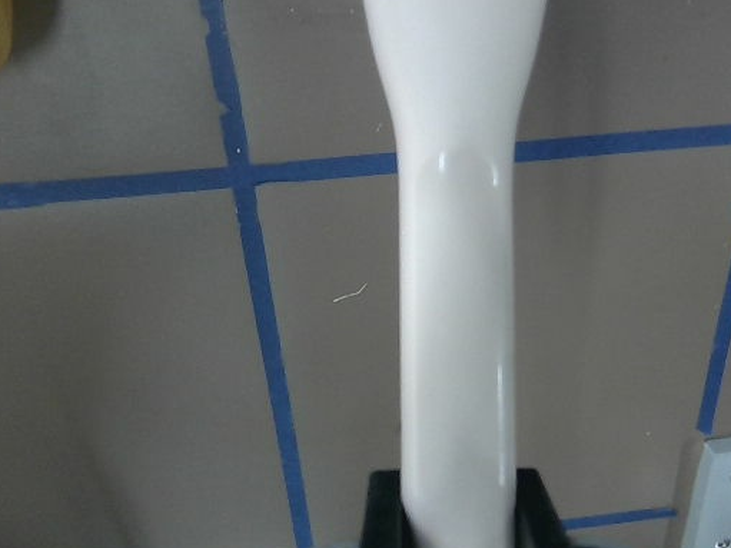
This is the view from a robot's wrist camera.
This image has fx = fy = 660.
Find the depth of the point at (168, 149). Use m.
0.287
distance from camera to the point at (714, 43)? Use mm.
281
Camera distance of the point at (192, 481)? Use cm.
37.3
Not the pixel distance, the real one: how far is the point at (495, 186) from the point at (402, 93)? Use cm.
2.7
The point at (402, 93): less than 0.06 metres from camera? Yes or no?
no
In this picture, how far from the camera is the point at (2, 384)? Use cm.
33.4
